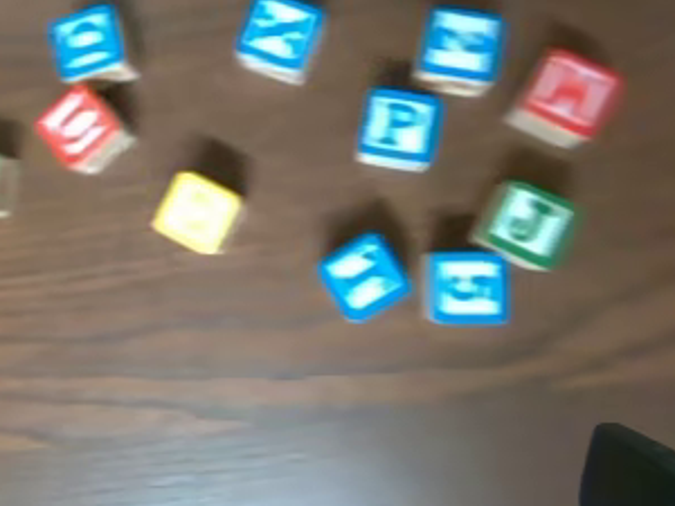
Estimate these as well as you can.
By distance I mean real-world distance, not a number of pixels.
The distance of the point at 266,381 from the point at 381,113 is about 5.5 in.
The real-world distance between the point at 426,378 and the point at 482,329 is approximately 1.4 in.
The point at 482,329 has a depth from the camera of 14.3 in.
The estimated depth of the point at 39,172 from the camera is 14.2 in.
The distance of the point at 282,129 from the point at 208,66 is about 2.0 in.
